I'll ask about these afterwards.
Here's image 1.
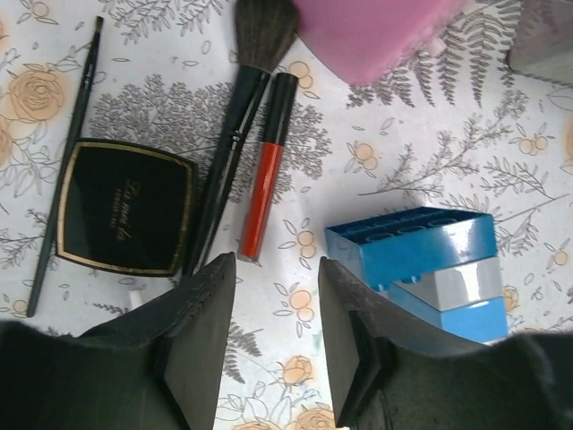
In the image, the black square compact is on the left.
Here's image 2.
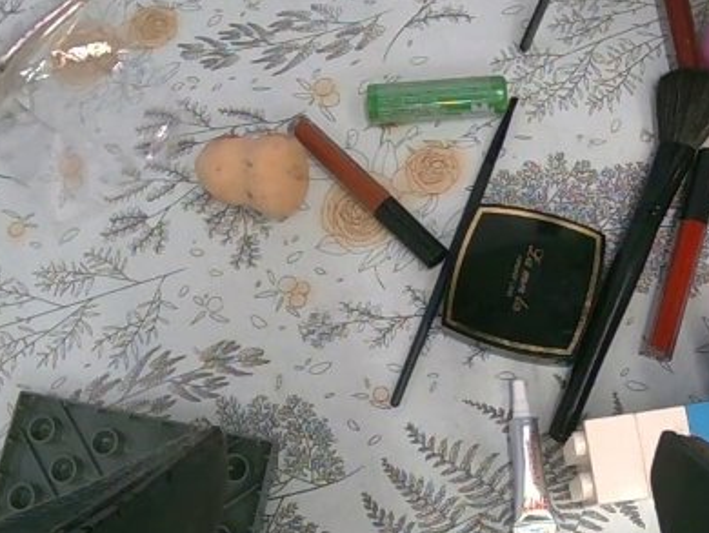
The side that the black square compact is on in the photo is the right.
